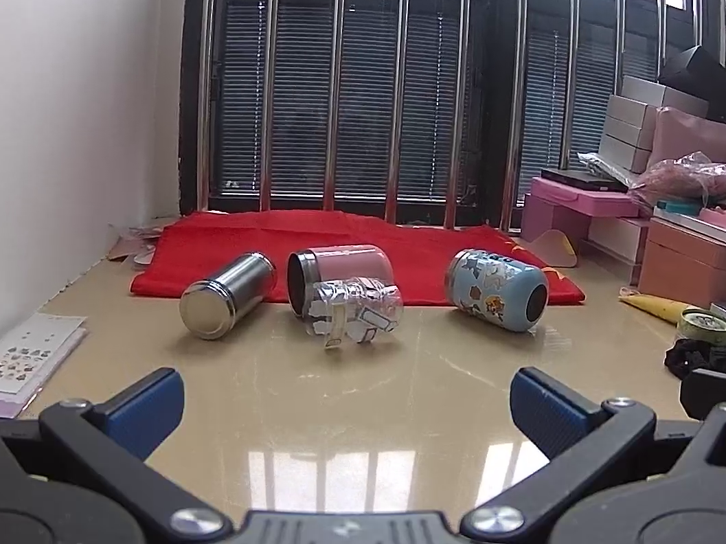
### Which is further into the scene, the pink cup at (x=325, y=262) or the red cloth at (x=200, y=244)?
The red cloth is deeper.

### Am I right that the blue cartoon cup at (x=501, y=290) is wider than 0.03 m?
yes

